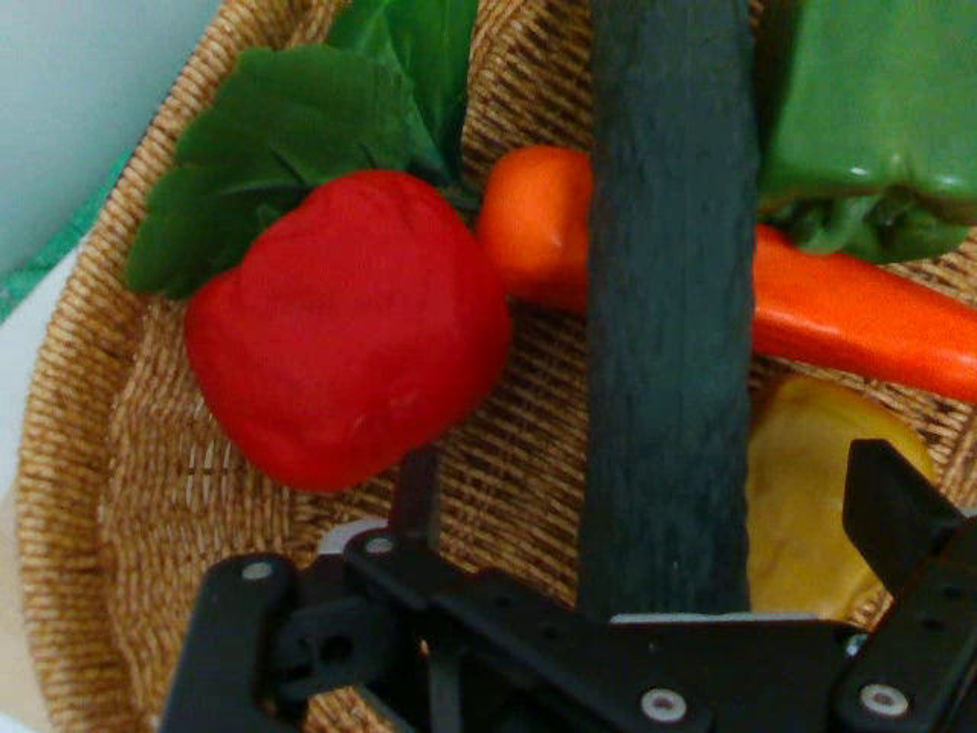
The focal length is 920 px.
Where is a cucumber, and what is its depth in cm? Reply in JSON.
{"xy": [670, 307], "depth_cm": 19.9}
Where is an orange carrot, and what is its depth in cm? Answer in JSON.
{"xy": [855, 313], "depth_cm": 24.1}
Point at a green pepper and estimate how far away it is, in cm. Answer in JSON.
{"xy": [877, 107], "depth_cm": 21.6}
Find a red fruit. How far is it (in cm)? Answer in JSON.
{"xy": [345, 329], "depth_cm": 20.4}
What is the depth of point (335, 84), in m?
0.217
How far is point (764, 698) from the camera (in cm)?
10.3
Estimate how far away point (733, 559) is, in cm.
19.4
